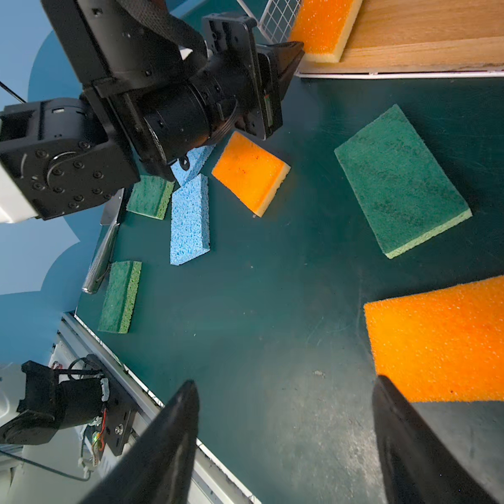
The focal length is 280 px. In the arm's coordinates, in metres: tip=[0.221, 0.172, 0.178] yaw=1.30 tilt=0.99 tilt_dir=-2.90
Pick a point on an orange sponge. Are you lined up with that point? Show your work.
Orange sponge: pixel (324, 23)
Spot straight below the gripper: (401, 372)
Gap right in the picture ≈ -0.032 m
Gap up in the picture ≈ 0.343 m
Picture right, in the arm's axes = (cos(yaw), sin(yaw)) = (cos(1.30), sin(1.30)) = (0.267, 0.964)
Picture up, in the arm's axes = (-sin(yaw), cos(yaw)) = (-0.964, 0.267)
Move = gap right × picture right + gap up × picture up = -0.032 × (0.267, 0.964) + 0.343 × (-0.964, 0.267) = (-0.339, 0.061) m
Target = tip + move = (0.221, 0.172) + (-0.339, 0.061) = (-0.118, 0.233) m
Length of the move = √((-0.339)² + 0.061²) = 0.344 m
Lined up (within 0.02 m)? 0.344 ≥ 0.02, so no
